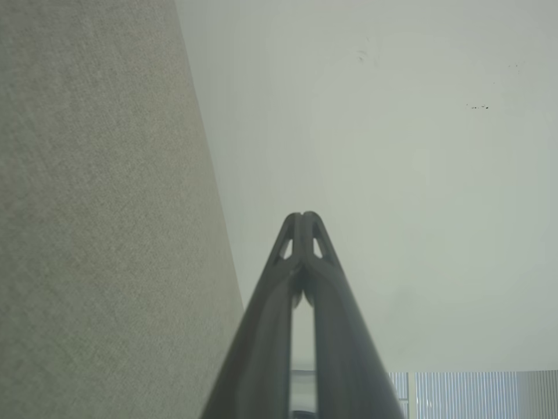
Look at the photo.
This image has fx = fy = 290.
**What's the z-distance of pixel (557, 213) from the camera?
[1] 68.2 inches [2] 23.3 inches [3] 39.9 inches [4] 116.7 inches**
[2] 23.3 inches

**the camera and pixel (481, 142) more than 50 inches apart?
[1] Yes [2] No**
[2] No

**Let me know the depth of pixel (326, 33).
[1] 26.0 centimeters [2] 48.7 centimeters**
[2] 48.7 centimeters

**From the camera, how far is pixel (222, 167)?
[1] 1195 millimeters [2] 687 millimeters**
[2] 687 millimeters

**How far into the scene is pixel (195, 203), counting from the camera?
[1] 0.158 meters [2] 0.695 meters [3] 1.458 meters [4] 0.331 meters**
[4] 0.331 meters

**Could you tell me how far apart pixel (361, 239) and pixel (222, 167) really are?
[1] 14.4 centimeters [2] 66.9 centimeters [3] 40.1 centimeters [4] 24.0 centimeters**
[3] 40.1 centimeters

